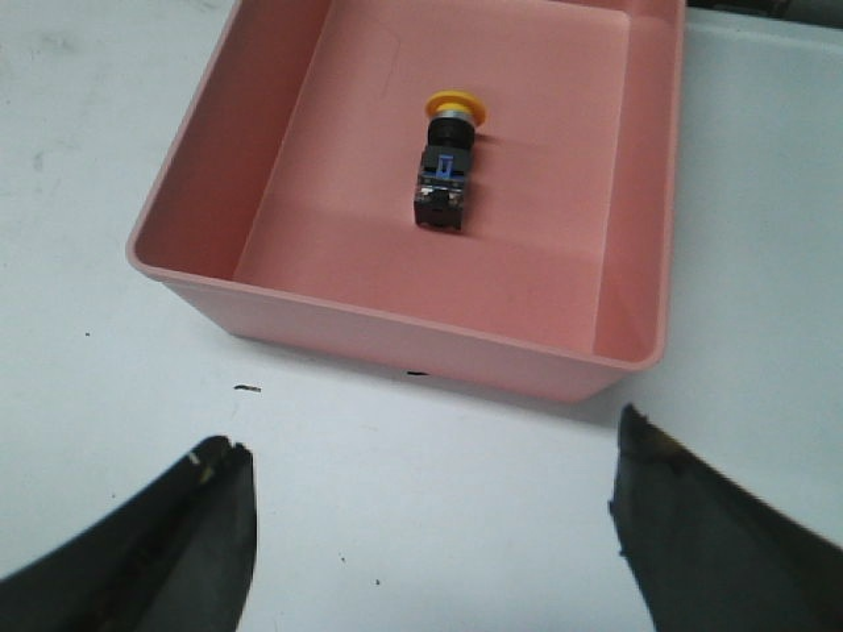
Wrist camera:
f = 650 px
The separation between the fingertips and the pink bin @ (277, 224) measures thirty-one centimetres.
